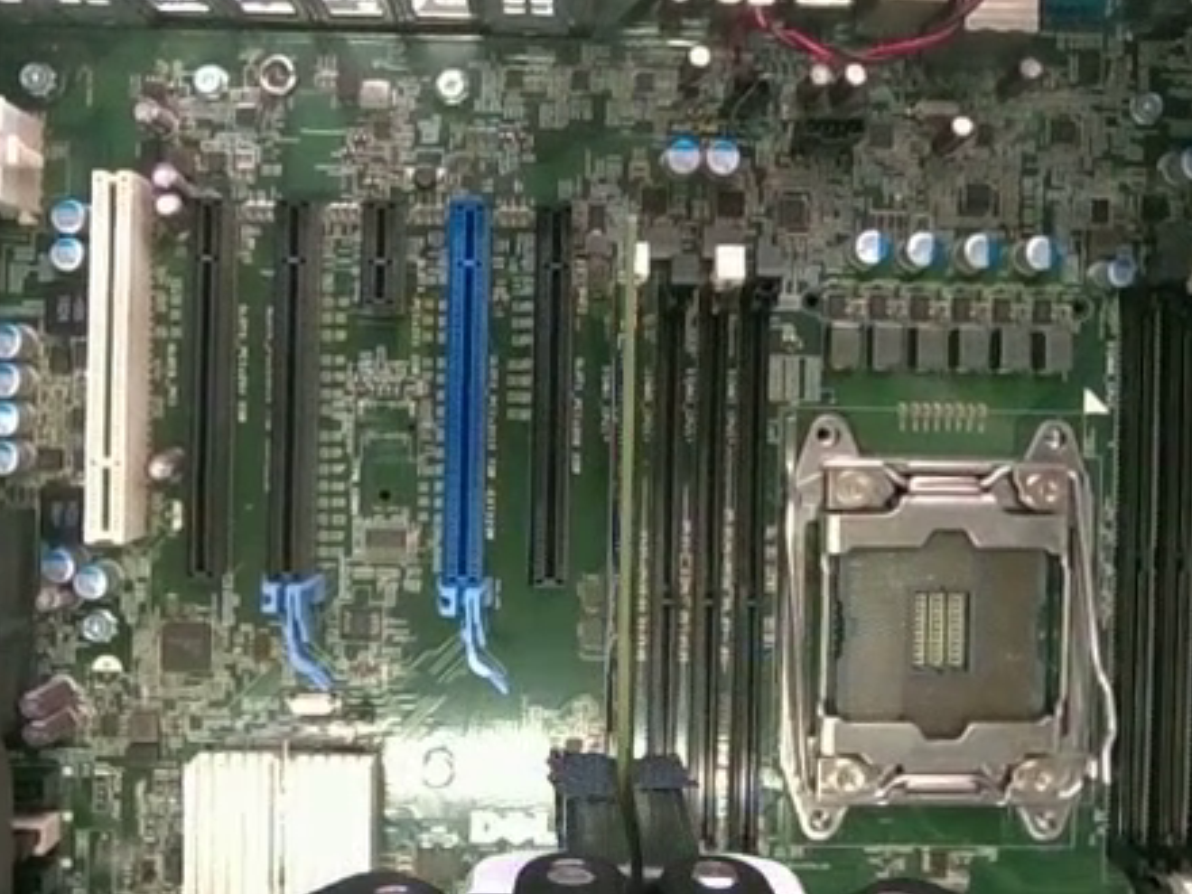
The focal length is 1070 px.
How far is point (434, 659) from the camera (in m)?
0.259
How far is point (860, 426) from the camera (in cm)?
26.0
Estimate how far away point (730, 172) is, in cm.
25.1
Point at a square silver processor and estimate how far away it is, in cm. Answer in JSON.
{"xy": [944, 678], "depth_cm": 25.8}
